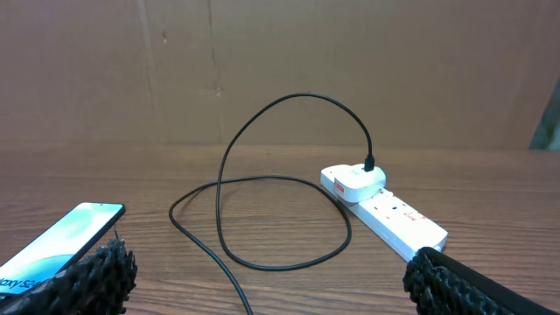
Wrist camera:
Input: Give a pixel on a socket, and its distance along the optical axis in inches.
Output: <395, 221>, 14 inches
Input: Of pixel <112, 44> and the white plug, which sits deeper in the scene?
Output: pixel <112, 44>
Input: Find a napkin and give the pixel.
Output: not in view
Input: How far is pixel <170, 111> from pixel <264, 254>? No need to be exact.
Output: 17 inches
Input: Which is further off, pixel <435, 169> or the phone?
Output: pixel <435, 169>
